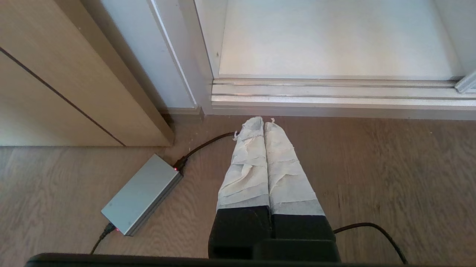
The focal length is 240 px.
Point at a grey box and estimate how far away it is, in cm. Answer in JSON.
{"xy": [128, 210], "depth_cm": 65.2}
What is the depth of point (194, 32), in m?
0.57
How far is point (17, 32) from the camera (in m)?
0.35
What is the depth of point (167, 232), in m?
0.67
